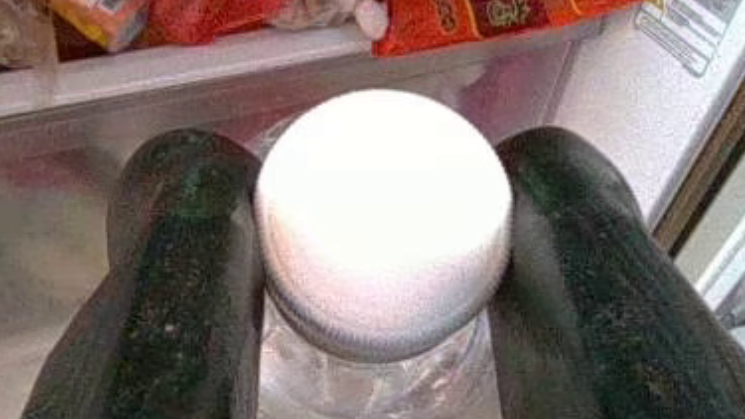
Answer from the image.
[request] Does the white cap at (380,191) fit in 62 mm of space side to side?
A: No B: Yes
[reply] B: Yes
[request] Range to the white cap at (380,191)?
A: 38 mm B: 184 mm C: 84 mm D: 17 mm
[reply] C: 84 mm
